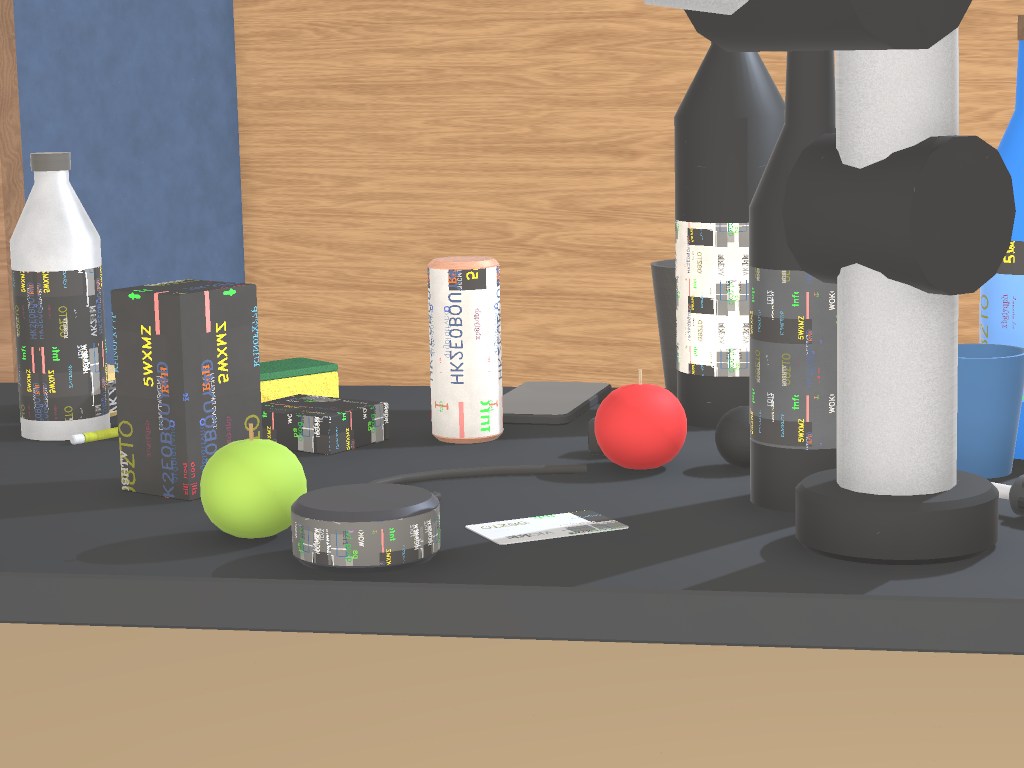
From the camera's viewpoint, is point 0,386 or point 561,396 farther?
point 0,386

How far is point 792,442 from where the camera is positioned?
4.258 ft

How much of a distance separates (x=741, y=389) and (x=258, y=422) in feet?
1.242

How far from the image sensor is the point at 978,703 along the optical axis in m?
2.955

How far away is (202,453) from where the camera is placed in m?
1.382

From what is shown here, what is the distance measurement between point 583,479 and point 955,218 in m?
0.364

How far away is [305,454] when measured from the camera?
1527mm

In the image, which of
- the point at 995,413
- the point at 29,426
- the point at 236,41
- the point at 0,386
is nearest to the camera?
the point at 995,413

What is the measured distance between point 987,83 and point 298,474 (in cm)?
324.1

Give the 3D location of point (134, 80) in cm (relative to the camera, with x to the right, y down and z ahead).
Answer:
(-86.5, -69.6, 484.2)

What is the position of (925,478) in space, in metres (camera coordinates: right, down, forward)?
(0.232, 0.053, 1.183)

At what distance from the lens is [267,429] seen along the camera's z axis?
1551 millimetres

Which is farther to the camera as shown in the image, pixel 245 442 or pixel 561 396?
pixel 561 396

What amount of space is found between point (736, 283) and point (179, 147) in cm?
359.1

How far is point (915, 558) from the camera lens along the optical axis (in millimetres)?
1164

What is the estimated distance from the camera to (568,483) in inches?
55.34

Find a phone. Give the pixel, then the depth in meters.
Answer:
[551,402], 1.674 meters

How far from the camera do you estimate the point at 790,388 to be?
4.242 feet
